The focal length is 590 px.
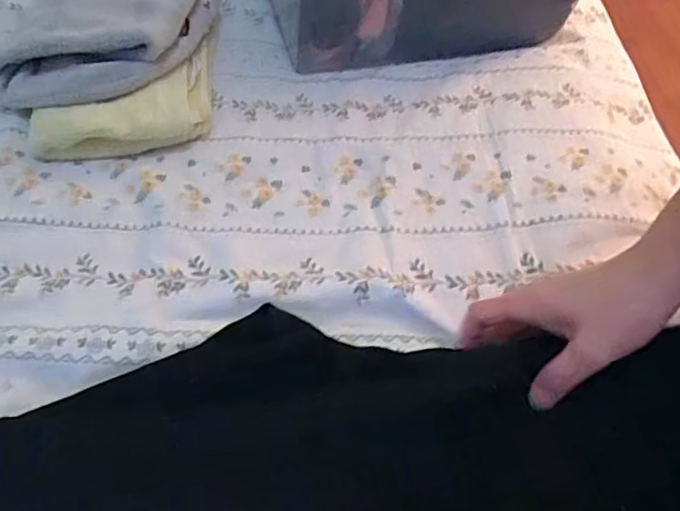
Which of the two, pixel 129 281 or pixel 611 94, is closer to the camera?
pixel 129 281

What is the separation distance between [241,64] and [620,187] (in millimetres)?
372

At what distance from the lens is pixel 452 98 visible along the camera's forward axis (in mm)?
604

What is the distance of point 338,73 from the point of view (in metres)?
0.616

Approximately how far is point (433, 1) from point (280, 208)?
27.3 cm

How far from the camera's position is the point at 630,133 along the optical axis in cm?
62.6

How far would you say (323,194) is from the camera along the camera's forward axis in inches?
20.61

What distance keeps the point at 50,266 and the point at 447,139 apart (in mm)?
373

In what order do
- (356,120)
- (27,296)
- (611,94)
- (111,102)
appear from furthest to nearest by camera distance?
(611,94) > (356,120) > (111,102) > (27,296)

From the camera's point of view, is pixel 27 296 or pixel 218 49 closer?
pixel 27 296

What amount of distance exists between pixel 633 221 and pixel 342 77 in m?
0.293

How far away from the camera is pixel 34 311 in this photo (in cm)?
41.9

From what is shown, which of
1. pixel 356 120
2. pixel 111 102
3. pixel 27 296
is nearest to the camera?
pixel 27 296

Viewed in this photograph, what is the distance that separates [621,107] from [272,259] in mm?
410

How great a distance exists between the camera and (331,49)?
1.979 ft

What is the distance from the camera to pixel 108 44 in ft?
1.581

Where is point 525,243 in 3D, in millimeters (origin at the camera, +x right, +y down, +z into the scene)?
(148, -12, 521)

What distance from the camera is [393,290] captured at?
18.71 inches

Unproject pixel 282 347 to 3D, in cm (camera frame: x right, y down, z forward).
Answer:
(-4.2, 6.3, 42.1)

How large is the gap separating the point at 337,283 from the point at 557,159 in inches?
9.73

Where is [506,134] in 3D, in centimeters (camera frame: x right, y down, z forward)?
(15.4, -11.6, 58.1)

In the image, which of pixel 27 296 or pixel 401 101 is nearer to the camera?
pixel 27 296

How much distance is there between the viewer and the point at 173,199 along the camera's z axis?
0.487m
